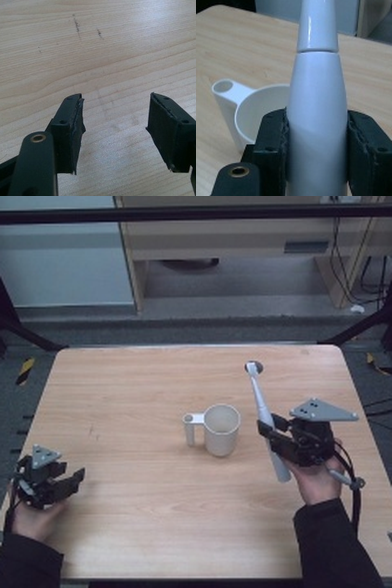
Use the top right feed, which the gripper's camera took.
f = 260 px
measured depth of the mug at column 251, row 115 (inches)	9.2
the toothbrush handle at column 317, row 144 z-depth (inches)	3.5
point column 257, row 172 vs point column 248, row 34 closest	point column 257, row 172
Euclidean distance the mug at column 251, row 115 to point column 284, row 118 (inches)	5.6
